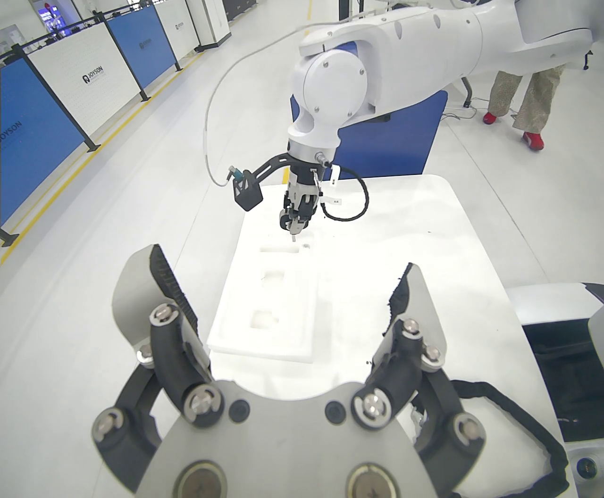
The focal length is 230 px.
The tray — how wide is it in reality? Measure in millimeters. Leave out the unit.
200
The blue panel and the tray: which is further from the camera?
blue panel
